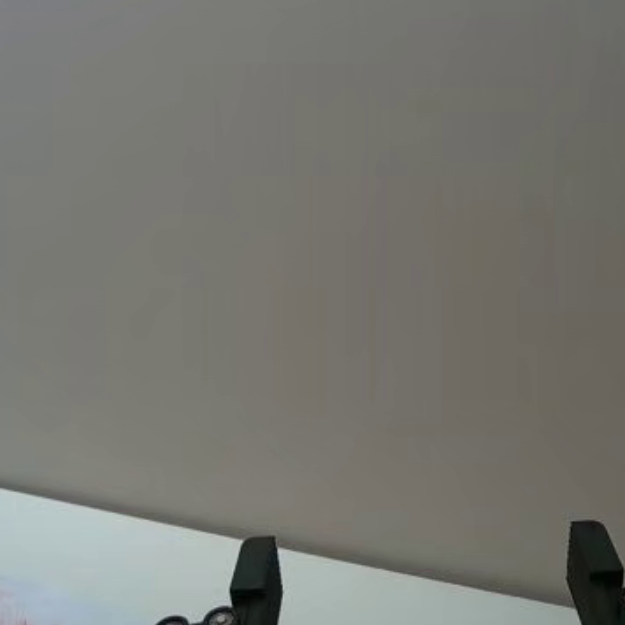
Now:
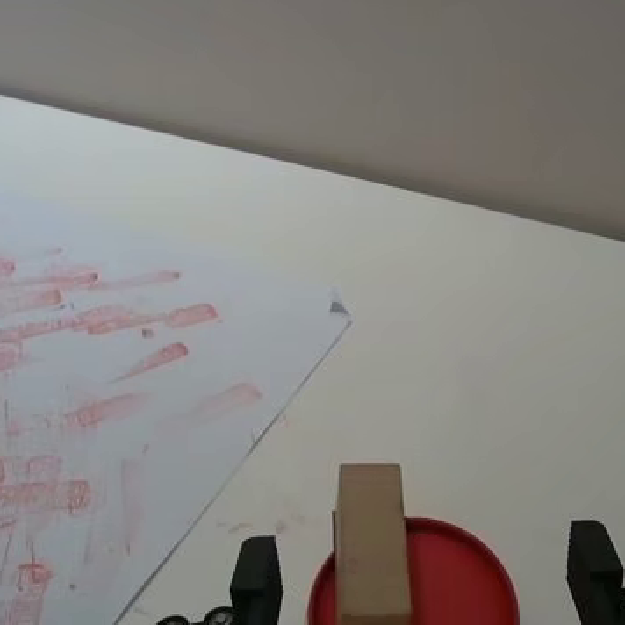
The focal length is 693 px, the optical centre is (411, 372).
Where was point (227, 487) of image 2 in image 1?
out of view
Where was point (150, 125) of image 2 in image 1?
[196, 525]
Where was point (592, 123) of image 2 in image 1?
[565, 524]
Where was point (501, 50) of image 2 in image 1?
[489, 474]
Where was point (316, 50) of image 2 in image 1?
[344, 473]
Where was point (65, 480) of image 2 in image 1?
out of view
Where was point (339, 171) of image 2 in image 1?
[360, 560]
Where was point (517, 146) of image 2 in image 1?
[507, 541]
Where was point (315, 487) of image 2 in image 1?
out of view
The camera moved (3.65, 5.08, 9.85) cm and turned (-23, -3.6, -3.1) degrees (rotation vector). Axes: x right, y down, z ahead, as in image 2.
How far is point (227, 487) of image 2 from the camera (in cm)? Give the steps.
Match in image 1: out of view, so can't triangulate
Depth ~ 25.5 cm
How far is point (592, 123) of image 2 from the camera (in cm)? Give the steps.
Match in image 1: (565, 524)
Lens distortion: small
Without the rotation = (565, 524) rotated by (23, 3.6, 3.1) degrees = (609, 252)
Disparity in y = 252 - 123 = 129 px
Pixels from centre = 252 - 372 = -120 px
Depth = (focal length * move down - pixels from centre * move ahead) / disparity = (693 * 5.08 - (-120) * 9.85) / 129 = (3520.44 - (-1182)) / 129 = 4702.44 / 129 = 36.5 cm
